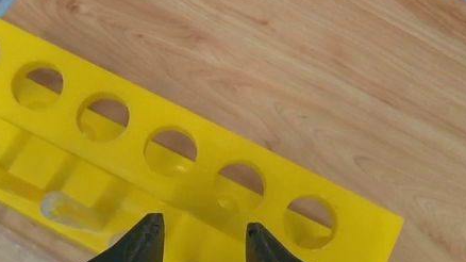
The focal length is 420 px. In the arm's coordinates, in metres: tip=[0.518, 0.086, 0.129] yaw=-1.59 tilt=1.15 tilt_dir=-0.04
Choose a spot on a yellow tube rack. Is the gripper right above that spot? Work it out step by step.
Yellow tube rack: pixel (69, 149)
Spot straight below the gripper: (197, 253)
Gap right in the image ≈ -0.055 m
Gap up in the image ≈ 0.033 m
Image right, in the arm's axes = (cos(yaw), sin(yaw)) = (cos(-1.59), sin(-1.59)) = (-0.019, -1.000)
Image up, in the arm's axes = (-sin(yaw), cos(yaw)) = (1.000, -0.019)
Move = gap right · image right + gap up · image up = -0.055 · (-0.019, -1.000) + 0.033 · (1.000, -0.019) = (0.034, 0.054) m
New position = tip + move = (0.518, 0.086) + (0.034, 0.054) = (0.552, 0.140) m
Distance to move = √(0.034² + 0.054²) = 0.064 m
Lined up (within 0.02 m)? 0.064 ≥ 0.02, so no
